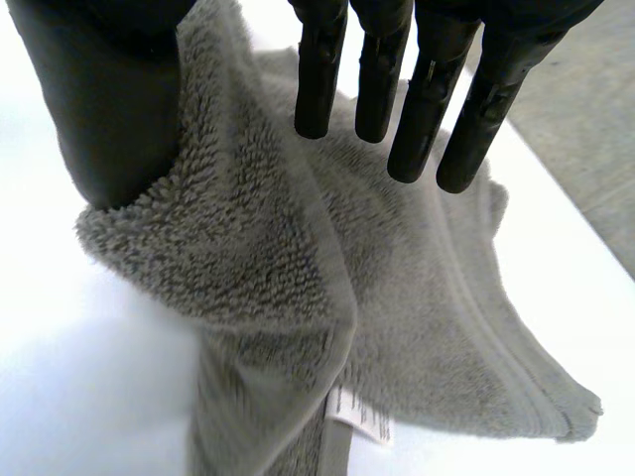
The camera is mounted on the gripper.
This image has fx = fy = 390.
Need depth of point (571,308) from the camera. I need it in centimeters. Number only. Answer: 39.0
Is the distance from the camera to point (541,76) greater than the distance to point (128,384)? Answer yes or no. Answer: yes
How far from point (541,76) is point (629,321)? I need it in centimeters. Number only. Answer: 39.3
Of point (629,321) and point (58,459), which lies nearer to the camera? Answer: point (58,459)
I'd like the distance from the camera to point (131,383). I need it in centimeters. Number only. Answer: 21.7
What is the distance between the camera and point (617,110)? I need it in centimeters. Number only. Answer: 53.5
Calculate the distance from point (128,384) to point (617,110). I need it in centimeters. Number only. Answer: 66.4
